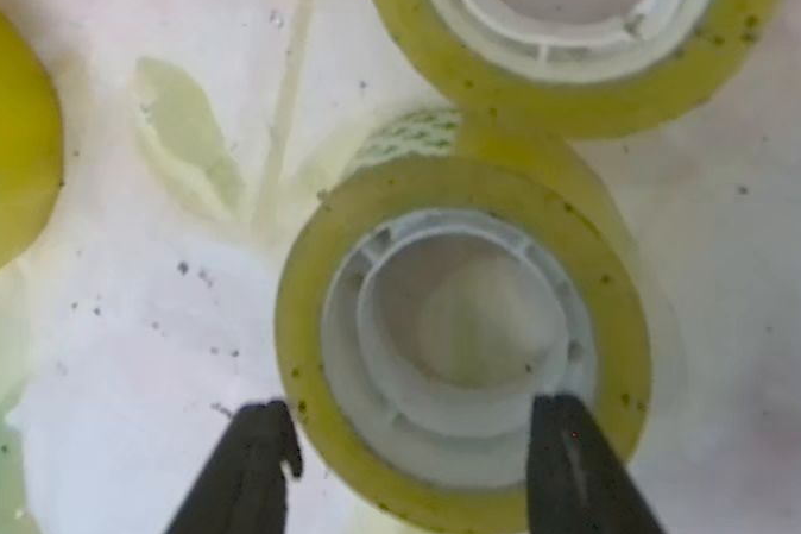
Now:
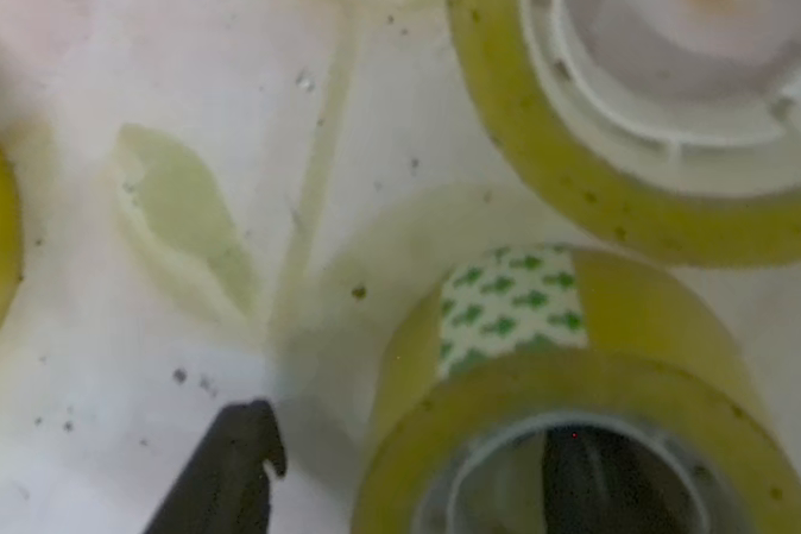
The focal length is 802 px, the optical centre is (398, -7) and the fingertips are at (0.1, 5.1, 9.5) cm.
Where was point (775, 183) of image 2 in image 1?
[614, 71]
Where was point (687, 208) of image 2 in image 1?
[544, 91]
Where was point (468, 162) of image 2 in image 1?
[402, 80]
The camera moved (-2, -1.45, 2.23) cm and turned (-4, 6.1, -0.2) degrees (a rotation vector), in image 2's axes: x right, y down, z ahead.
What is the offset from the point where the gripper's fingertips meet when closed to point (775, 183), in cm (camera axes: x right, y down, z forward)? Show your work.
Same point in image 1: (614, 71)
Lens distortion: small
Without the rotation = (614, 71) rotated by (4, -6.1, 0.2) degrees = (524, 14)
Parallax in x = 524 - 775 = -251 px
Pixels from centre = 524 - 398 = 126 px
Depth = (focal length × move right - pixels from centre × move ahead) / parallax = (802 × (-2) - 126 × 2.23) / (-251) = (-1604 - 280.98) / (-251) = -1884.98 / (-251) = 7.5 cm
Right of the camera = (x - centre x) × depth / focal length = (775 - 398) × 7.5 / 802 = 3.5 cm
Down from the camera = (y - centre y) × depth / focal length = (183 - (-7)) × 7.5 / 802 = 1.8 cm
From the fingertips = (right, down, depth) - fingertips = (3.5, 1.8, 7.5) - (0.1, 5.1, 9.5) = (3.4, -3.3, -2.0) cm
Between the fingers? no
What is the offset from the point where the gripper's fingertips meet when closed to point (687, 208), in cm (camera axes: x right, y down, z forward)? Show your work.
Same point in image 1: (544, 91)
Lens distortion: small
Without the rotation = (544, 91) rotated by (4, -6.1, 0.2) degrees = (456, 34)
Parallax in x = 456 - 687 = -231 px
Pixels from centre = 456 - 398 = 58 px
Depth = (focal length × move right - pixels from centre × move ahead) / parallax = (802 × (-2) - 58 × 2.23) / (-231) = (-1604 - 129.34) / (-231) = -1733.34 / (-231) = 7.5 cm
Right of the camera = (x - centre x) × depth / focal length = (687 - 398) × 7.5 / 802 = 2.7 cm
Down from the camera = (y - centre y) × depth / focal length = (208 - (-7)) × 7.5 / 802 = 2.0 cm
From the fingertips = (right, down, depth) - fingertips = (2.7, 2.0, 7.5) - (0.1, 5.1, 9.5) = (2.6, -3.1, -2.0) cm
Between the fingers? no
